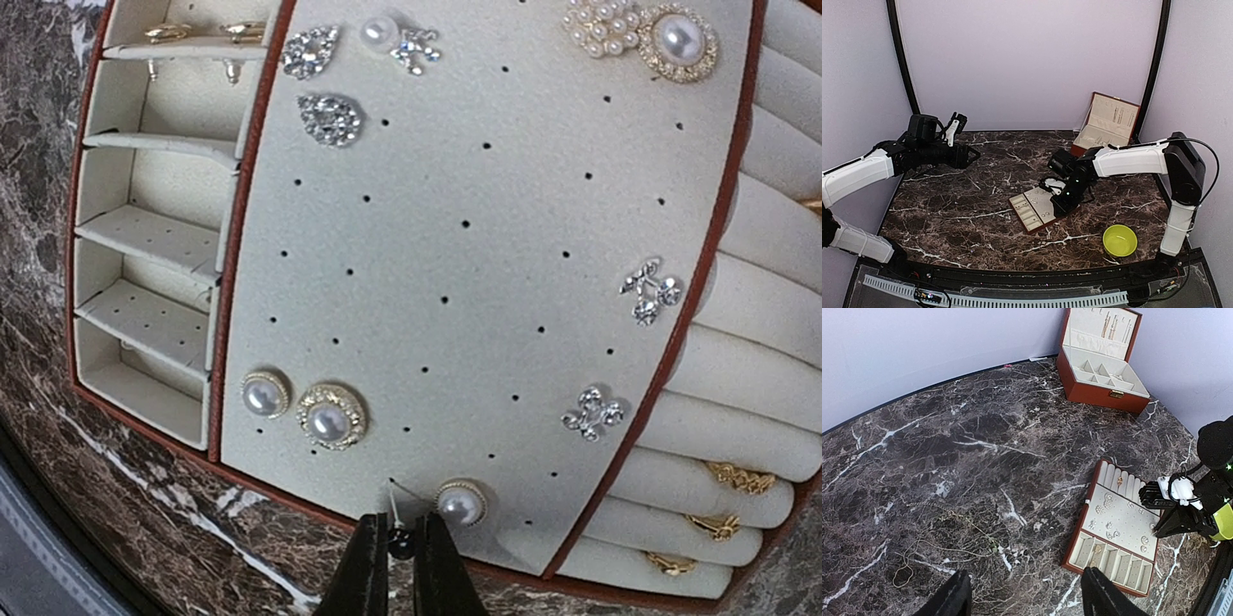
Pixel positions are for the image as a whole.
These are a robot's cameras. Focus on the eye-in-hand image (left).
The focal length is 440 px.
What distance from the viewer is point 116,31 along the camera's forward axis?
0.275 ft

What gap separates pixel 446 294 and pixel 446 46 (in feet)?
0.149

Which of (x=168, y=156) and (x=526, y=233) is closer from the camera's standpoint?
(x=526, y=233)

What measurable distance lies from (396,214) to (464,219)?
12 millimetres

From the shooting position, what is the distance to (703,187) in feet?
0.209

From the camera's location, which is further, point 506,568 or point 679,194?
point 506,568

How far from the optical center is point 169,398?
121mm

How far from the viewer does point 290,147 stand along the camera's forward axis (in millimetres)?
79

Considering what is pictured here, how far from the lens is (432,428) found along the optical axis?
88mm

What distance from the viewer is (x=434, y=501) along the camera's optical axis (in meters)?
0.092

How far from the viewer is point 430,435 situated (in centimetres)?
8.8

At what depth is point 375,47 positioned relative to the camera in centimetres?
6.8

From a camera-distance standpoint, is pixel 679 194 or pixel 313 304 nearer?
pixel 679 194

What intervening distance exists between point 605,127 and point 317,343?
68 millimetres

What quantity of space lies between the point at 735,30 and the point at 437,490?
4.45 inches

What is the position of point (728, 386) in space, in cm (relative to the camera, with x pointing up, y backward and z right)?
(-1.6, -7.2, 6.7)

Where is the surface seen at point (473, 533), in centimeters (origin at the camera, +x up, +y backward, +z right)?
(-5.2, -9.2, 1.7)
